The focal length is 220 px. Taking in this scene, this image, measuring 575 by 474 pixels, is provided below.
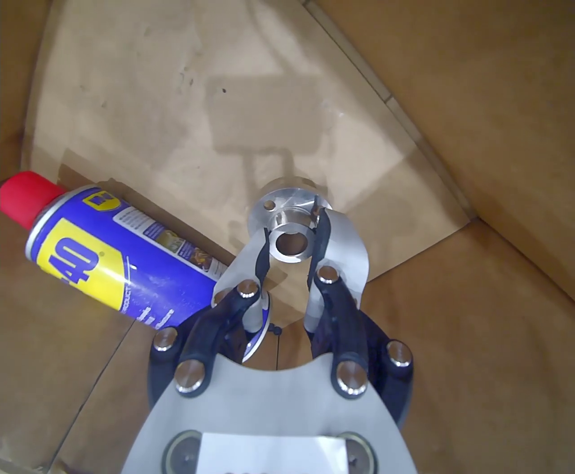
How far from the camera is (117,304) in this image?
0.423 feet

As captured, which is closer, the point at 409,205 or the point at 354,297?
the point at 354,297

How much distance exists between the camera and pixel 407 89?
8.8cm

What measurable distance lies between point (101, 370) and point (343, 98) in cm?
21.4

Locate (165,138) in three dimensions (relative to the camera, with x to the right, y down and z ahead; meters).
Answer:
(-0.071, -0.057, 0.130)

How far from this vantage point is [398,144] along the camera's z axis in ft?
0.40

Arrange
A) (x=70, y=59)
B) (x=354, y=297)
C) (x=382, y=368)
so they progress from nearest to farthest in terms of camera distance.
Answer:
(x=382, y=368) → (x=354, y=297) → (x=70, y=59)

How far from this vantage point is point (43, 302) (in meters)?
0.12

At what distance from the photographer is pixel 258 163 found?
0.14 m

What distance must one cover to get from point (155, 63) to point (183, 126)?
33 millimetres

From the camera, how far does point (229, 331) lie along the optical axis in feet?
0.25

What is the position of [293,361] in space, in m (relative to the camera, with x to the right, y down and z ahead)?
(0.013, 0.126, 0.203)

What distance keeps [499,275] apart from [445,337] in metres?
0.05

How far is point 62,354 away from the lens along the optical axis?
0.12 m

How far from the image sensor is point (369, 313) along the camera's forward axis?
17.1cm

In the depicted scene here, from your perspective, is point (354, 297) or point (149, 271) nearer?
point (354, 297)

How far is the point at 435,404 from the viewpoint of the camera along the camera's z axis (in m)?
0.11

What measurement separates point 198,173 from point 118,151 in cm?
5.4

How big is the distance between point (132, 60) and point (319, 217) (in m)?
0.13

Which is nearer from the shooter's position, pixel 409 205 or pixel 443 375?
pixel 443 375

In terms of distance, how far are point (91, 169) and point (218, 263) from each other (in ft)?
0.37

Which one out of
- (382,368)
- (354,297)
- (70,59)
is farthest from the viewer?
(70,59)

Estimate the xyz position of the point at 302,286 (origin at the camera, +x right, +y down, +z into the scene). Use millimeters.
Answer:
(20, 52, 199)
